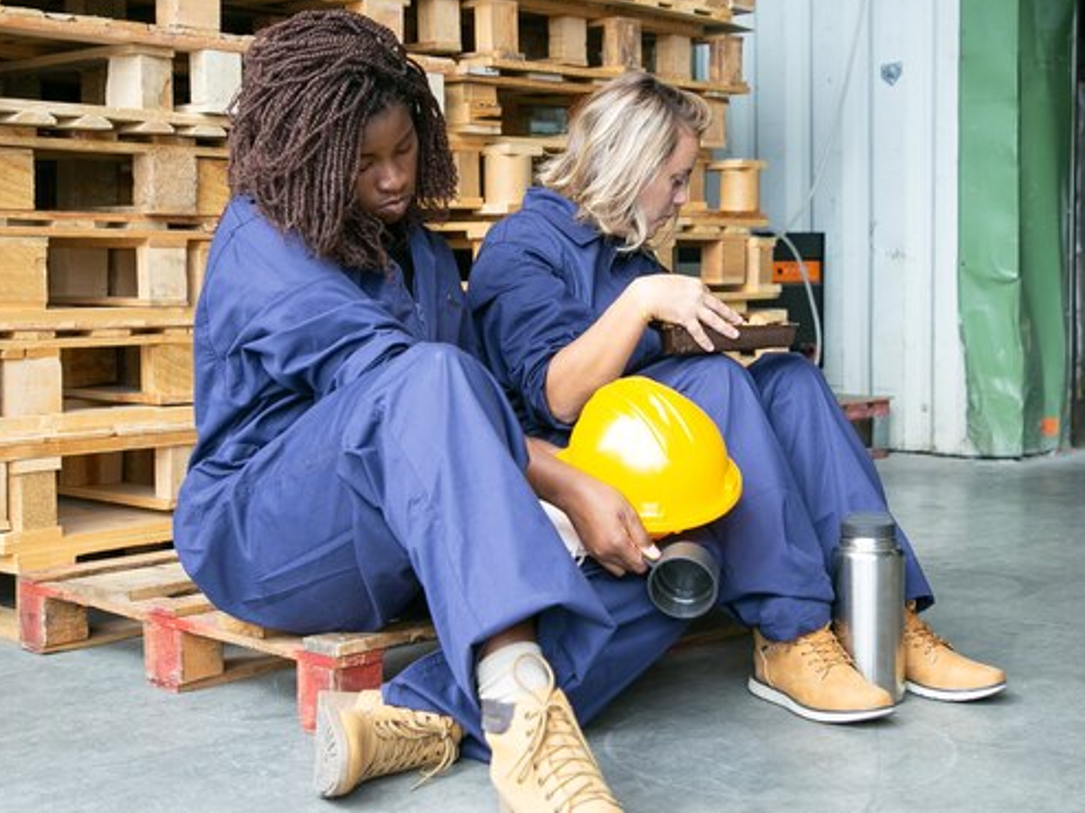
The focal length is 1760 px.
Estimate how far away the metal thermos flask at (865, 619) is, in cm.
353.9
